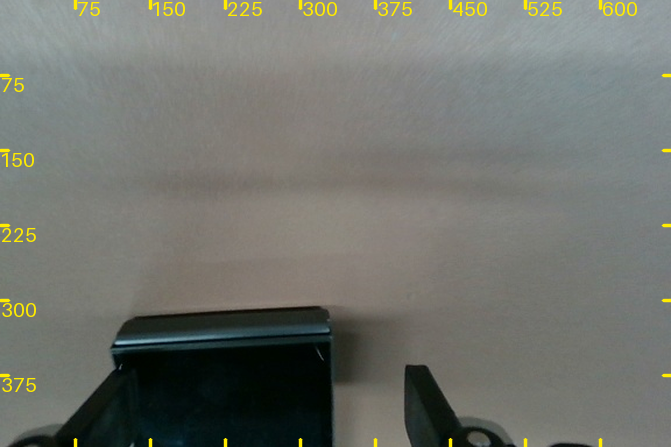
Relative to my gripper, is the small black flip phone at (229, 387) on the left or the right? Left.
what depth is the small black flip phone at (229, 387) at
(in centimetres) Roughly 14.8 cm.
